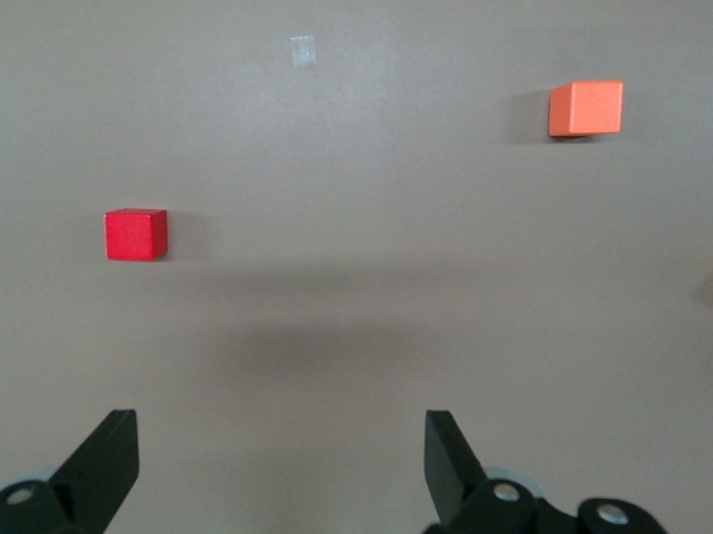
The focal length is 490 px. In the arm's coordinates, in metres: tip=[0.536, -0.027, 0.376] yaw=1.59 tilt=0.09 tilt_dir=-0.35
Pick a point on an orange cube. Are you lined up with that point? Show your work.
Orange cube: pixel (585, 106)
Where the gripper would land: (315, 234)
Gap right in the picture ≈ 0.263 m
Gap up in the picture ≈ 0.126 m
Picture right, in the arm's axes = (cos(yaw), sin(yaw)) = (cos(1.59), sin(1.59)) = (-0.019, 1.000)
Picture up, in the arm's axes = (-sin(yaw), cos(yaw)) = (-1.000, -0.019)
Move = gap right × picture right + gap up × picture up = 0.263 × (-0.019, 1.000) + 0.126 × (-1.000, -0.019) = (-0.131, 0.261) m
Target = tip + move = (0.536, -0.027) + (-0.131, 0.261) = (0.405, 0.234) m
Length of the move = √((-0.131)² + 0.261²) = 0.292 m
Lined up (within 0.02 m)? 0.292 ≥ 0.02, so no
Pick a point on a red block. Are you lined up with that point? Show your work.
Red block: pixel (135, 231)
Where the gripper would land: (315, 234)
Gap right in the picture ≈ -0.180 m
Gap up in the picture ≈ 0.014 m
Picture right, in the arm's axes = (cos(yaw), sin(yaw)) = (cos(1.59), sin(1.59)) = (-0.019, 1.000)
Picture up, in the arm's axes = (-sin(yaw), cos(yaw)) = (-1.000, -0.019)
Move = gap right × picture right + gap up × picture up = -0.180 × (-0.019, 1.000) + 0.014 × (-1.000, -0.019) = (-0.011, -0.180) m
Target = tip + move = (0.536, -0.027) + (-0.011, -0.180) = (0.525, -0.207) m
Length of the move = √((-0.011)² + (-0.180)²) = 0.180 m
Lined up (within 0.02 m)? 0.180 ≥ 0.02, so no
